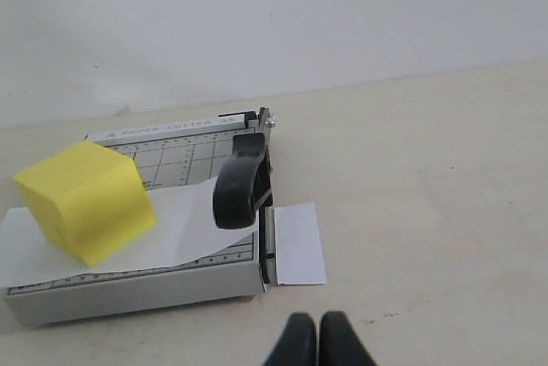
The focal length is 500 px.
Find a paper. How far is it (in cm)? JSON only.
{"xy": [298, 248], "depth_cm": 40.8}
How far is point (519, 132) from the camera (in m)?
0.51
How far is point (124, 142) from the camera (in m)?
0.51
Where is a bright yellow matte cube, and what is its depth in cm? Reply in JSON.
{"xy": [86, 198], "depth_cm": 34.0}
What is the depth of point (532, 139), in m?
0.50
